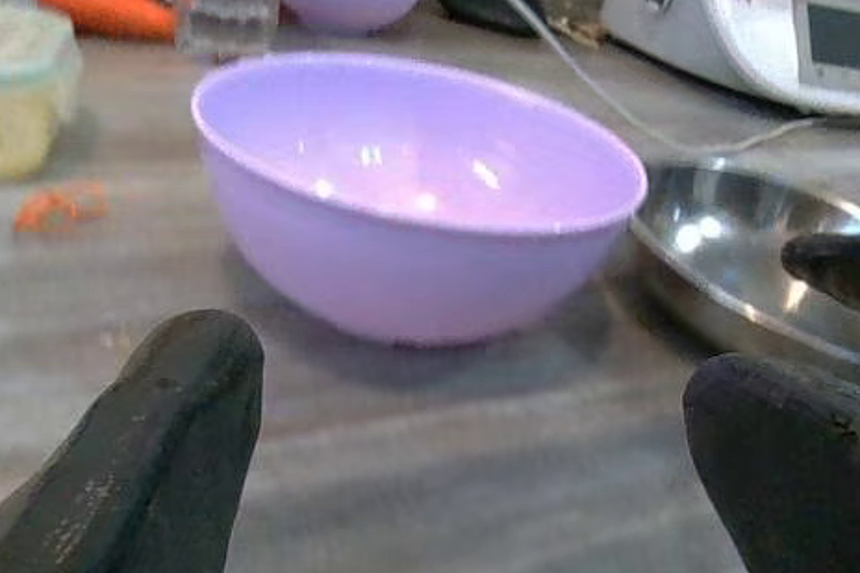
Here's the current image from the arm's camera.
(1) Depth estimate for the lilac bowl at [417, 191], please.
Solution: 29.8 cm
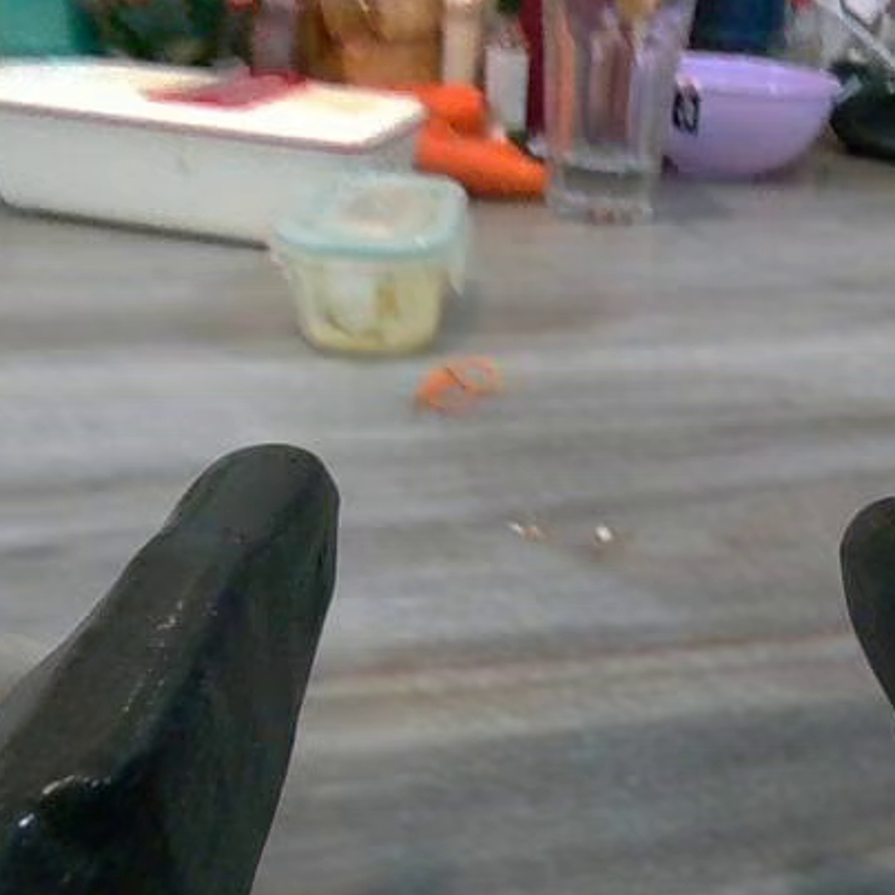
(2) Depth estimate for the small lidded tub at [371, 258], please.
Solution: 30.6 cm
